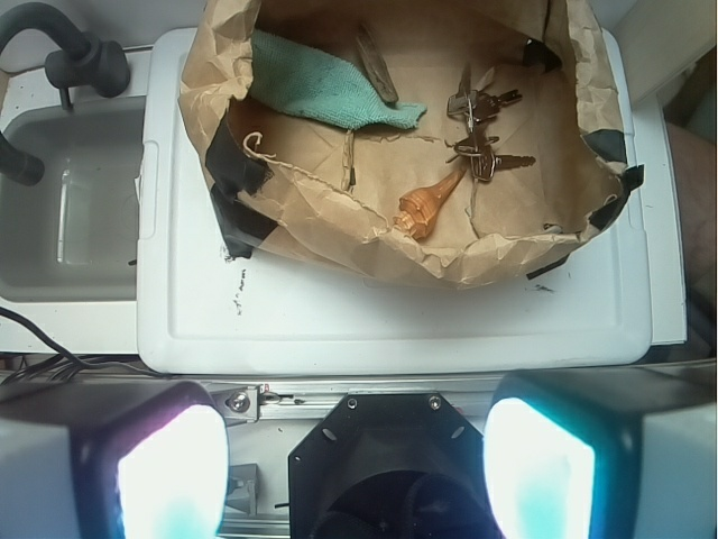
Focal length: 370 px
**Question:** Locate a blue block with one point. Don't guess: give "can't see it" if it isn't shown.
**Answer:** can't see it

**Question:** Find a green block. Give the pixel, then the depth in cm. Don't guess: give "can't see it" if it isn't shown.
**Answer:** can't see it

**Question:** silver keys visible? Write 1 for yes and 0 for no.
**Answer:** 1

